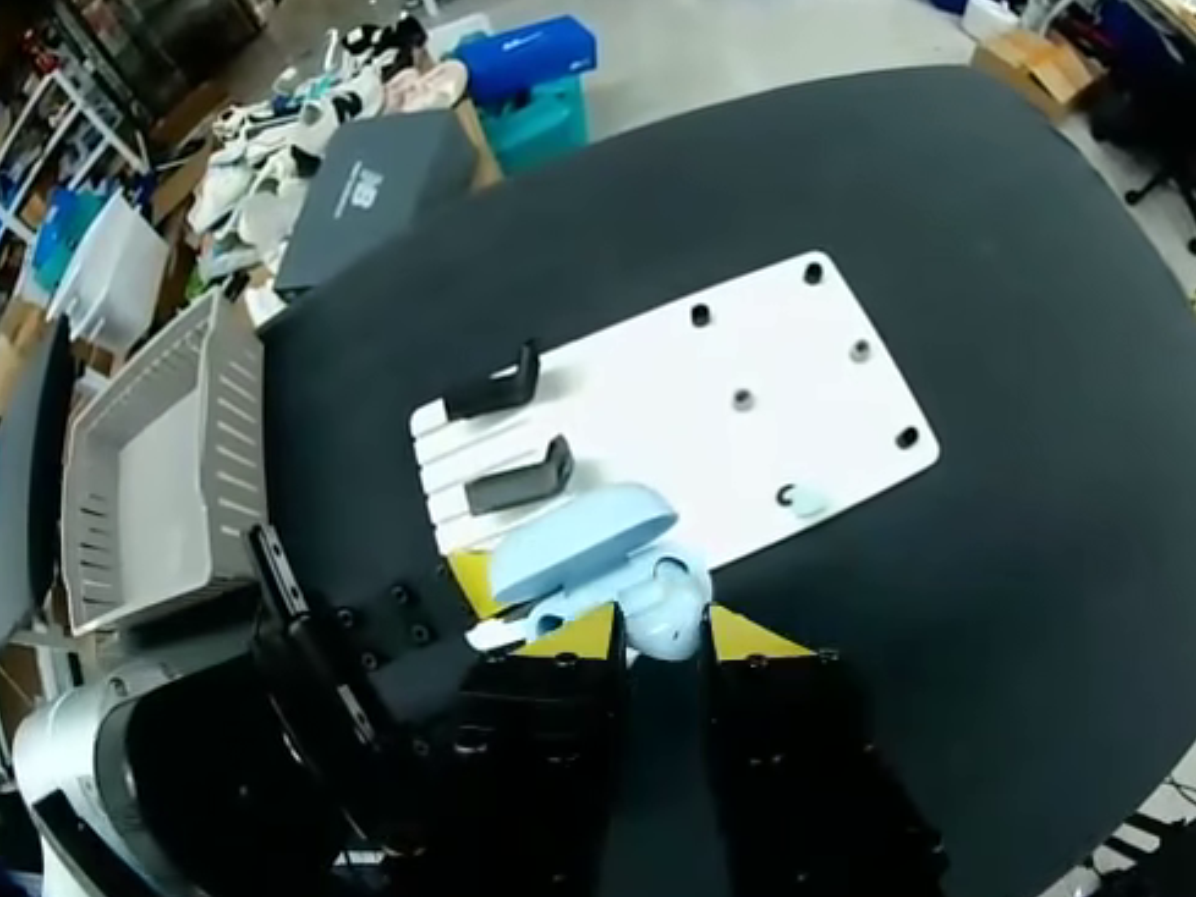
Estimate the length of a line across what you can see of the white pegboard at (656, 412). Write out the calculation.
True size ≈ 15.8 cm
Endpoints: (621, 322), (718, 565)
Size in pixels = sqrt((718 - 621)^2 + (565 - 322)^2) = 262 px
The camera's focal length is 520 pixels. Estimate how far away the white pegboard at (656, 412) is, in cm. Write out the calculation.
Depth = focal length * true size / size in pixels = 520 * 15.8 / 262 = 31.4 cm
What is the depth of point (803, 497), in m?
0.260
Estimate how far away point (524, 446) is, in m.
0.300
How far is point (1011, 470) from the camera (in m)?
0.275
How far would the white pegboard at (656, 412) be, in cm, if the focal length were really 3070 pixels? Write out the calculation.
Depth = focal length * true size / size in pixels = 3070 * 15.8 / 262 = 185.1 cm
